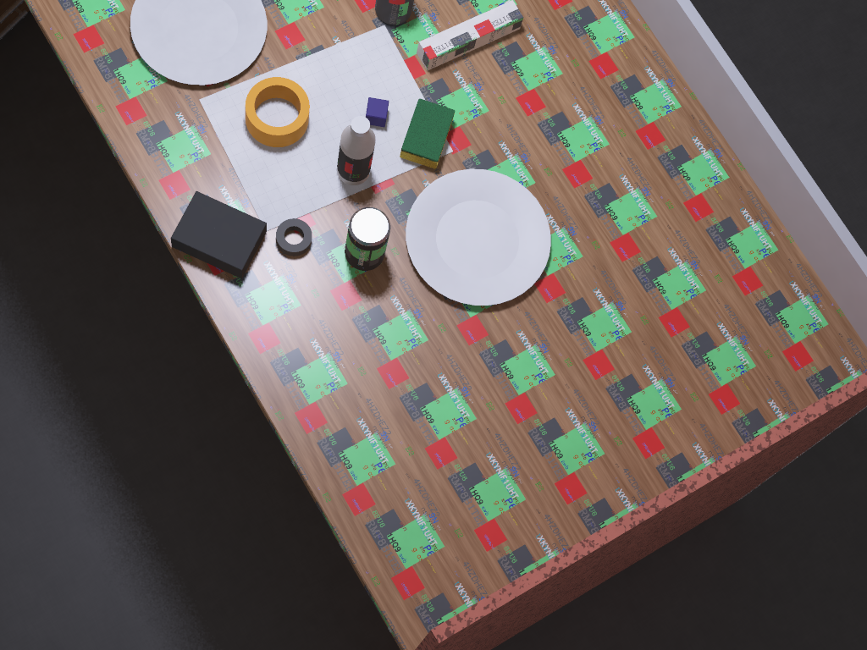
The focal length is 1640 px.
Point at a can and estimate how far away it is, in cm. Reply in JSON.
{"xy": [367, 239], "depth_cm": 256.9}
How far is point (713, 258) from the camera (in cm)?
275.8
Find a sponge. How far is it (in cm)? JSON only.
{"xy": [427, 133], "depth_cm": 273.1}
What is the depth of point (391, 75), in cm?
279.6
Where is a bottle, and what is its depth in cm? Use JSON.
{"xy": [356, 151], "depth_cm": 260.3}
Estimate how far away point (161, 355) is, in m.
3.563
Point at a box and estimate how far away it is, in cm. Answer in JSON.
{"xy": [218, 234], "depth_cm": 262.9}
